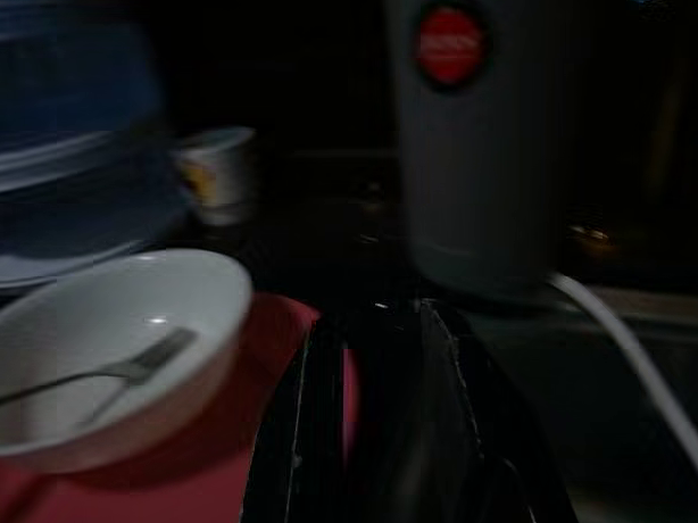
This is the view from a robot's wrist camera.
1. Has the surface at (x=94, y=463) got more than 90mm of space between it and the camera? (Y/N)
Y
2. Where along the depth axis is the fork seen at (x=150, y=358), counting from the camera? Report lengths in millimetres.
269
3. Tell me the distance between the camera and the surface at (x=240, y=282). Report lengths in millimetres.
265
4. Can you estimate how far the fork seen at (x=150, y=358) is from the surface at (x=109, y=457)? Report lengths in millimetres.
73
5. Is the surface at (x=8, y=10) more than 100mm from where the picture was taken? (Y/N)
Y
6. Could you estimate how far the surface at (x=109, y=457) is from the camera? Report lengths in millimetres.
204
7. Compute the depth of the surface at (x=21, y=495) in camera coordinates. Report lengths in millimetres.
207
